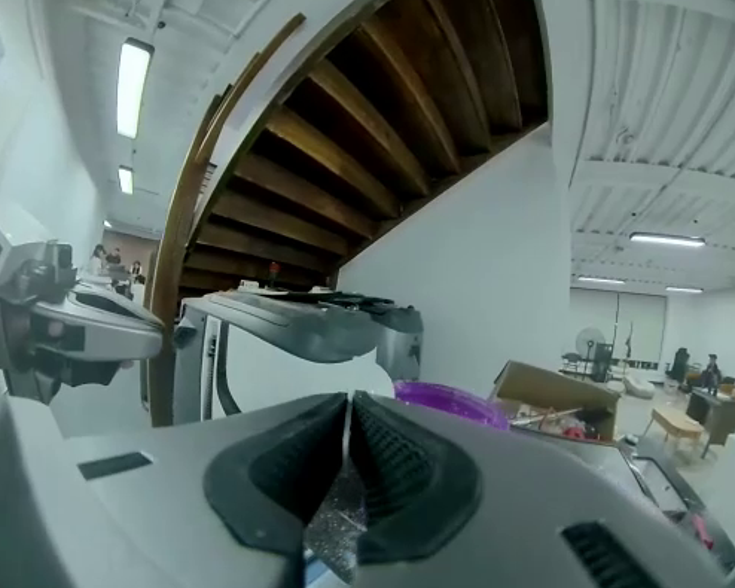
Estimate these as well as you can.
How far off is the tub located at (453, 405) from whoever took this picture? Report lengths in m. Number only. 0.31
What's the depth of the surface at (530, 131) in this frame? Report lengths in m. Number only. 1.15
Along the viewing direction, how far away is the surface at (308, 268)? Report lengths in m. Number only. 1.91
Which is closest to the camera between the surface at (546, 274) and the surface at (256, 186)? surface at (256, 186)
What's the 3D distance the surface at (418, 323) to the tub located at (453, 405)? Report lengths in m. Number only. 1.02
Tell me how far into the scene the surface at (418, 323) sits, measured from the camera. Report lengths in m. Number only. 1.31
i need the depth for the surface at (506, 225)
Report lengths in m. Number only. 1.35
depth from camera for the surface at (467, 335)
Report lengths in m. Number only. 1.45
